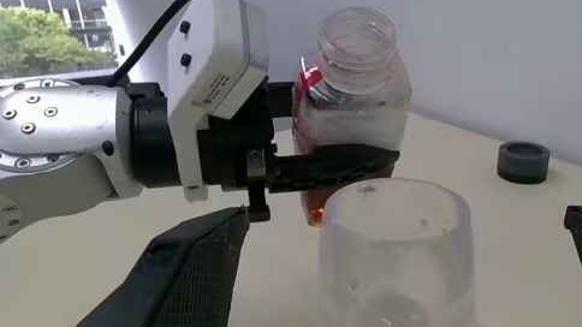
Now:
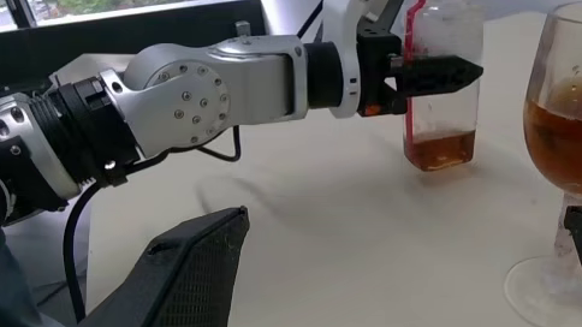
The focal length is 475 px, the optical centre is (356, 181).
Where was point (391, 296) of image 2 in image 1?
out of view
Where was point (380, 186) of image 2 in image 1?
hidden
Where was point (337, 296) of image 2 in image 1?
out of view
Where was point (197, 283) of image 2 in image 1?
on the gripper
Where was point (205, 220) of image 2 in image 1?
on the gripper
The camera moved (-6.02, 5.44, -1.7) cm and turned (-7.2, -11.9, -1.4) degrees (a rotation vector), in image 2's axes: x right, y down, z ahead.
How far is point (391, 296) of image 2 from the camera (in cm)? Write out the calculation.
Same point in image 1: out of view, so can't triangulate
Depth by eye ≈ 30.8 cm
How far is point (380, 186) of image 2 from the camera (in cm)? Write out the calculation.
Same point in image 1: hidden, so can't triangulate
Depth by eye ≈ 41.8 cm
